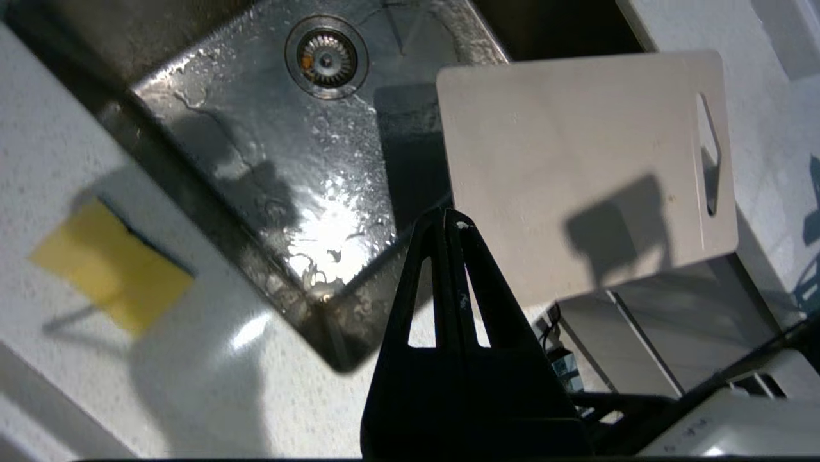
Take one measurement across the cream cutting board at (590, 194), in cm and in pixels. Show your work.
Physical size ≈ 25.6 cm
Opposite edges: (578, 59), (599, 288)
Size in the image = √((599 − 578)² + (288 − 59)²) = 230 px
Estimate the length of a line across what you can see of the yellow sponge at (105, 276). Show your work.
Physical size ≈ 5.7 cm
Opposite edges: (87, 298), (138, 237)
Size in the image = √((138 − 87)² + (298 − 237)²) = 80 px
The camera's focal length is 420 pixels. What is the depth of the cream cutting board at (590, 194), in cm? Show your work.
Distance from the camera = focal length × physical size / size in the image = 420 × 25.6 / 230 = 46.7 cm
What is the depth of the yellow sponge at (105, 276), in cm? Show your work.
Distance from the camera = focal length × physical size / size in the image = 420 × 5.7 / 80 = 29.9 cm
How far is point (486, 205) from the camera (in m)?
0.422
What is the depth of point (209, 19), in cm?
51.2
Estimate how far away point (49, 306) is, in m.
0.312
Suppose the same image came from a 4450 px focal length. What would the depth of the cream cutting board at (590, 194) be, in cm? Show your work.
Distance from the camera = focal length × physical size / size in the image = 4450 × 25.6 / 230 = 495.3 cm
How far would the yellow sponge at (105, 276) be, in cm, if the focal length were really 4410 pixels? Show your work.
Distance from the camera = focal length × physical size / size in the image = 4410 × 5.7 / 80 = 314.2 cm
